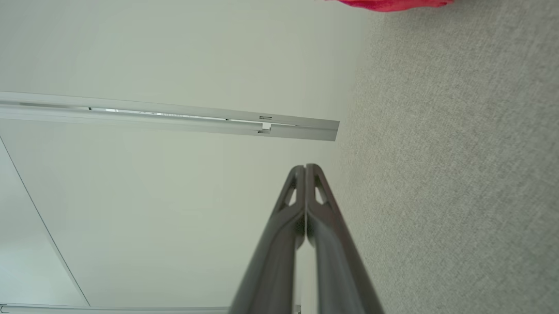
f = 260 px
Input: which of pixel x=253, y=121 and pixel x=546, y=312 does the camera see from farther away
Output: Pixel x=253, y=121, it's more distant.
Input: Which of the two, pixel x=137, y=53 or pixel x=405, y=178, is further from the camera?
Output: Pixel x=137, y=53, it's more distant.
Input: depth of pixel x=189, y=182
(in cm)
Output: Estimated at 88.9 centimeters.
Input: camera to pixel x=248, y=85 distance pls
(in cm)
Output: About 70.6 centimeters from the camera.
Input: Tell me the distance from the camera to pixel x=464, y=251. (in cm)
Output: Close to 14.8 centimeters.
Input: If you stretched a string from pixel x=189, y=182 straight to pixel x=405, y=178, how long would it be (cm)?
Output: About 79.5 centimeters, straight-line.
